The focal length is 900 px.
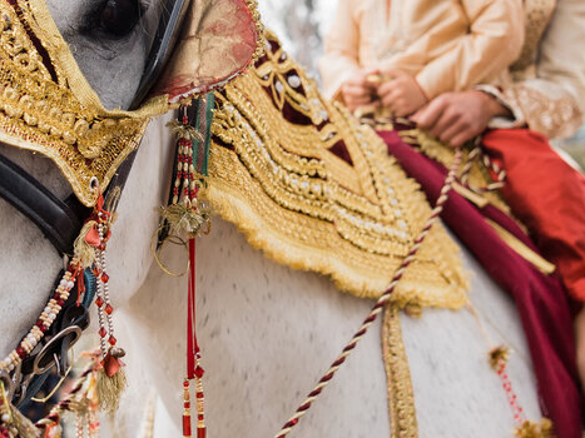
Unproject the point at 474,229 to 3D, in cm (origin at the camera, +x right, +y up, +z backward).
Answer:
(42, -2, -210)

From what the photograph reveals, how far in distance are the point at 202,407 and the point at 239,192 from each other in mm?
387

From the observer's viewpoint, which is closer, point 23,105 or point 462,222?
point 23,105

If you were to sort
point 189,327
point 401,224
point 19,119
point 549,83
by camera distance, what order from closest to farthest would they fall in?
1. point 19,119
2. point 189,327
3. point 401,224
4. point 549,83

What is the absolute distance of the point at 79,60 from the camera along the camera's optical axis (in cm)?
122

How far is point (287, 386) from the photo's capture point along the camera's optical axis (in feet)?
5.57

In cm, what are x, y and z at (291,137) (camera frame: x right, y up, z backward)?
(0, 16, -176)

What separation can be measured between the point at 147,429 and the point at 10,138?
1.19 metres

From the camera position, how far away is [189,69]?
132cm

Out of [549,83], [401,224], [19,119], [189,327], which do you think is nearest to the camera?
[19,119]

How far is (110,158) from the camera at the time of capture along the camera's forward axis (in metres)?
1.24

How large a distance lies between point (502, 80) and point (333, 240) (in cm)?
100

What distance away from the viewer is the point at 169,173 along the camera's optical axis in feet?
4.92

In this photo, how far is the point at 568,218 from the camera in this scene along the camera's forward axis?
85.6 inches

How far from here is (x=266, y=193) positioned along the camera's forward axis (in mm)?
1634

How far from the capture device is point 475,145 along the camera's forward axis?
2.37m

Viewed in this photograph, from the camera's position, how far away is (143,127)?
1294mm

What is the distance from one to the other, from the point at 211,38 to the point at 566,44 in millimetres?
1702

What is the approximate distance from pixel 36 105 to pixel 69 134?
0.06 m

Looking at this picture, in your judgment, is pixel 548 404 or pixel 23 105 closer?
pixel 23 105

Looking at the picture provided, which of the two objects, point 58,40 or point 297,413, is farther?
point 297,413

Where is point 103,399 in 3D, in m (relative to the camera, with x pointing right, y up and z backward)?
(-0.29, -0.28, -1.42)

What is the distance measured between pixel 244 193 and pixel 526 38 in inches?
57.6
